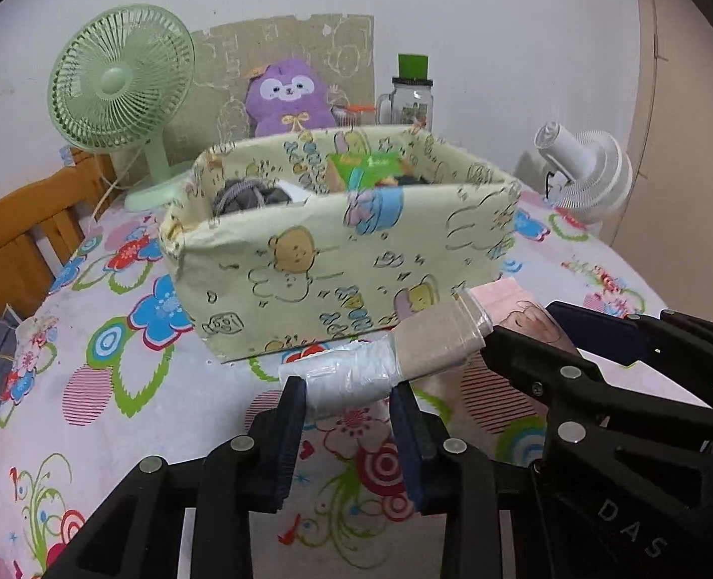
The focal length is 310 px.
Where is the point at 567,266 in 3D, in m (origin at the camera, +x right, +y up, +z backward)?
(0.216, 0.026, -0.262)

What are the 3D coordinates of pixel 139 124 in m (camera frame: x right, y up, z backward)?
(-0.282, 0.225, -0.289)

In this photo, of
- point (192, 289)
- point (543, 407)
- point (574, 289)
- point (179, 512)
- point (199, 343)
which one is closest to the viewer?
point (179, 512)

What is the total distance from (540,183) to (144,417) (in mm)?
1080

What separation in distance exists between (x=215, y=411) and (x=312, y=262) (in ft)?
0.346

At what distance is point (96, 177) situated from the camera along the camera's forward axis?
416mm

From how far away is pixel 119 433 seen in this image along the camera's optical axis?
5.41 inches

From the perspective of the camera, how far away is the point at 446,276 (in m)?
0.182

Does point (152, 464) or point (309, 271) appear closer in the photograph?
point (152, 464)

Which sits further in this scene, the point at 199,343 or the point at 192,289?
the point at 199,343

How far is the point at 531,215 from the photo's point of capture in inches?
13.60

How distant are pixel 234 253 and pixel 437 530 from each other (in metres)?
0.159

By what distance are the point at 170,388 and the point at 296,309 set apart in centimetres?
10.3

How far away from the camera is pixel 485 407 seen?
0.159m

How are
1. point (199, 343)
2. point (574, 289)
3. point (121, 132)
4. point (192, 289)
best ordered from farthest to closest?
1. point (121, 132)
2. point (574, 289)
3. point (199, 343)
4. point (192, 289)

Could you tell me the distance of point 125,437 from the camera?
13.6 centimetres

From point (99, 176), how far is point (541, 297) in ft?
2.367

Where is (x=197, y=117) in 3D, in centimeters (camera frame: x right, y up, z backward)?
(-30.3, 34.0, -47.5)

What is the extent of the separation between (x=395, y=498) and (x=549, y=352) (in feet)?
0.322

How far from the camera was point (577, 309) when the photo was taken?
0.117 metres

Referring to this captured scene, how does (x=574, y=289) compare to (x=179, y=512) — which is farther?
(x=574, y=289)

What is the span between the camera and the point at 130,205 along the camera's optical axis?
0.391 meters

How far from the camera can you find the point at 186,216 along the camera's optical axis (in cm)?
14.6
